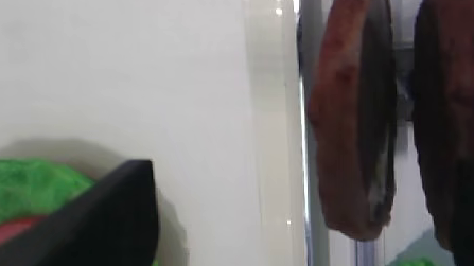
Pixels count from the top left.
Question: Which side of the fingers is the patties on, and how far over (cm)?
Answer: right by 1.3 centimeters

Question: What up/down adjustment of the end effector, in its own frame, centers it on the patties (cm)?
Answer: up by 1.0 centimeters

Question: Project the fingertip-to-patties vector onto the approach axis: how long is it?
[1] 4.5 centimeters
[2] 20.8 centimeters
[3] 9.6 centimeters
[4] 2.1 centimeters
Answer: [4]

